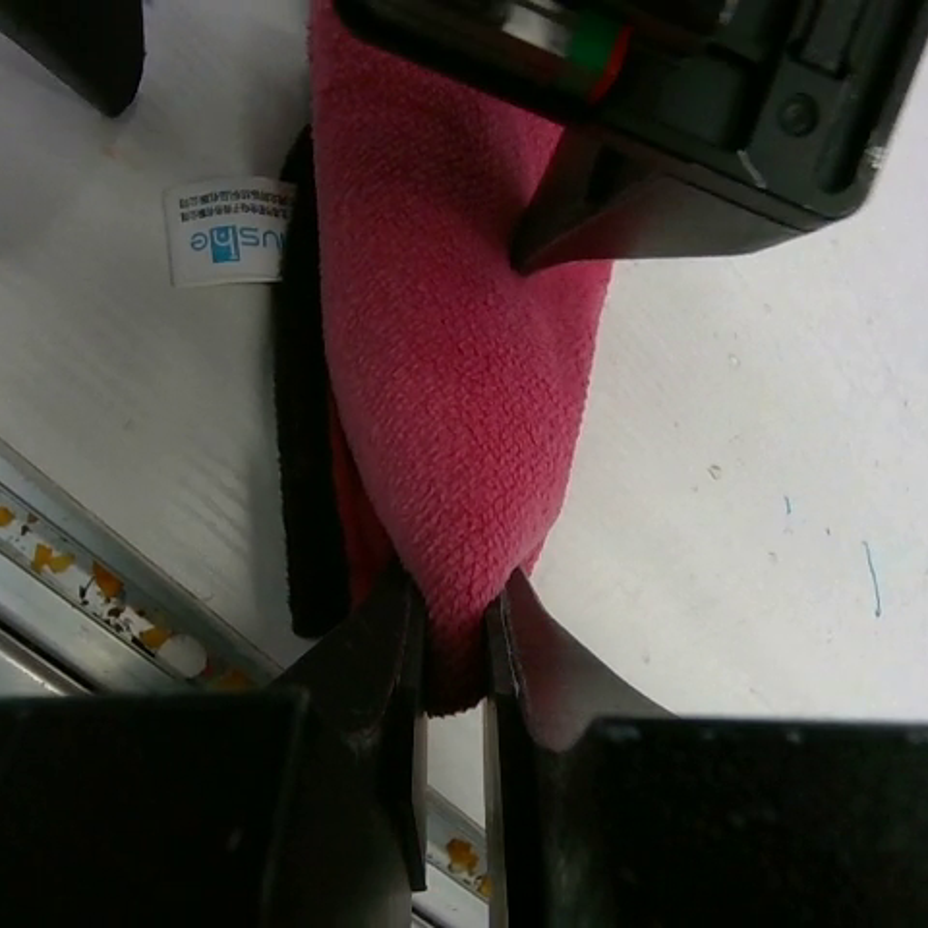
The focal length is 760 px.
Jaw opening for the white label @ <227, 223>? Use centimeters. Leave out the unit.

2.4

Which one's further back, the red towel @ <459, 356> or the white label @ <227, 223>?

white label

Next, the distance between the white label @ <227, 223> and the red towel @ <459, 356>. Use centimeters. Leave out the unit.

6.1

